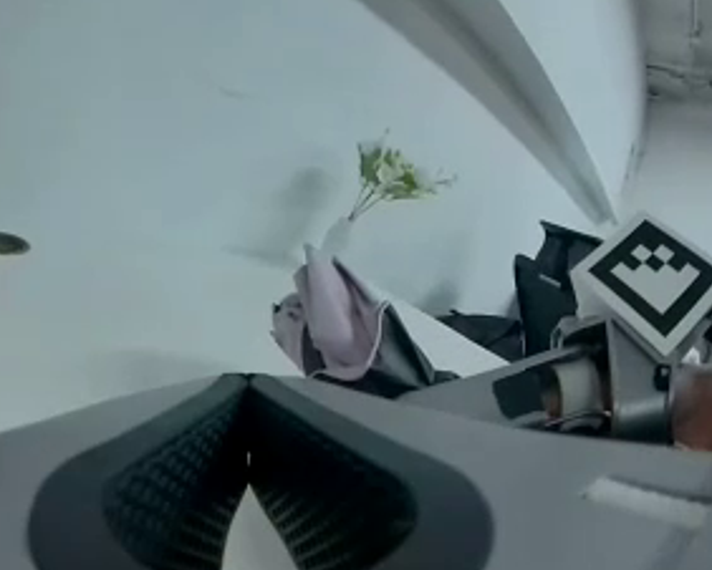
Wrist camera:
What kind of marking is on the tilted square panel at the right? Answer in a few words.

Black-and-white pixelated marker pattern

Camera-to-spot @ x=329, y=324 range, in m? Leave out the unit.

0.235

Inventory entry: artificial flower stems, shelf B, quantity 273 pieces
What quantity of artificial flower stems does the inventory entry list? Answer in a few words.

273 pieces

How far from pixel x=352, y=430 is the spot @ x=329, y=324, in m? Leave out the unit.

0.148

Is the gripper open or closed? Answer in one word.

Closed

What depth does the camera see pixel x=508, y=409 at, in m? Leave out the unit.

0.191

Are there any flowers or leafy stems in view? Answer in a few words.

Yes, there are.

